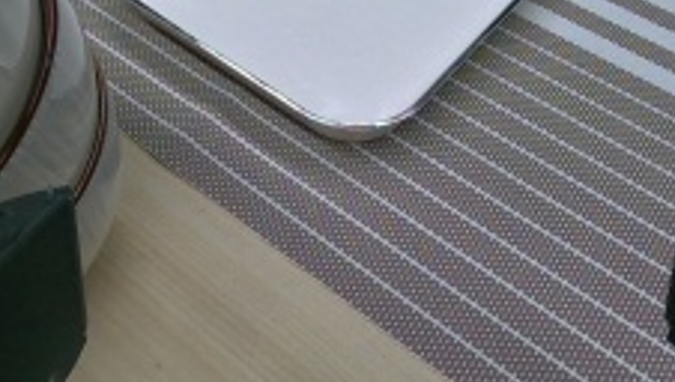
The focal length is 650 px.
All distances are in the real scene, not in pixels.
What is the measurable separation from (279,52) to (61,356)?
0.658ft

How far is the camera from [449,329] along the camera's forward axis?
0.208m

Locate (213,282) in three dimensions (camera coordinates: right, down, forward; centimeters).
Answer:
(-4.1, 3.0, 21.5)

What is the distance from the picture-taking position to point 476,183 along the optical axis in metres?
0.237

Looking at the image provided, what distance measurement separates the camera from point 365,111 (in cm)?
25.0

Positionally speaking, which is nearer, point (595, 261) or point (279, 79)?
point (595, 261)

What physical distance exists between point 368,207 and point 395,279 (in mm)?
28

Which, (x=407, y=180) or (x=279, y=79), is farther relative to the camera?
(x=279, y=79)

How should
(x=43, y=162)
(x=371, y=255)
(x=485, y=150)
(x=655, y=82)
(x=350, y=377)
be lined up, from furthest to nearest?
(x=655, y=82)
(x=485, y=150)
(x=371, y=255)
(x=350, y=377)
(x=43, y=162)

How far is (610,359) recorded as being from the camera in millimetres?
205

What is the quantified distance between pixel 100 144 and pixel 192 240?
2.52 inches

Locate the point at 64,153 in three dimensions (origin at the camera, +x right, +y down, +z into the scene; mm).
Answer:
(-64, -9, 149)

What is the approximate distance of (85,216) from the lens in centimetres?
16.7

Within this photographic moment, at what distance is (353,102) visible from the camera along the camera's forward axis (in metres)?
0.253

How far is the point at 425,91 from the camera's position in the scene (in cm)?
23.4

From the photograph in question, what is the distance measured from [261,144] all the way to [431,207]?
6.7 centimetres

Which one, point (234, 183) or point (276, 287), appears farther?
point (234, 183)

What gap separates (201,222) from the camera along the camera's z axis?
226mm

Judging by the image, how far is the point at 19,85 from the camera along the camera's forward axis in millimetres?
129

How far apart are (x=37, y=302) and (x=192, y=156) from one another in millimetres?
167

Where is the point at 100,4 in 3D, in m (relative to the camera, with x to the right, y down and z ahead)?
(-0.105, -0.082, 0.280)

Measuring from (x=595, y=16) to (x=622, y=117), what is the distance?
0.056 m

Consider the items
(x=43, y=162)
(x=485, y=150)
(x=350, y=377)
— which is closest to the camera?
(x=43, y=162)
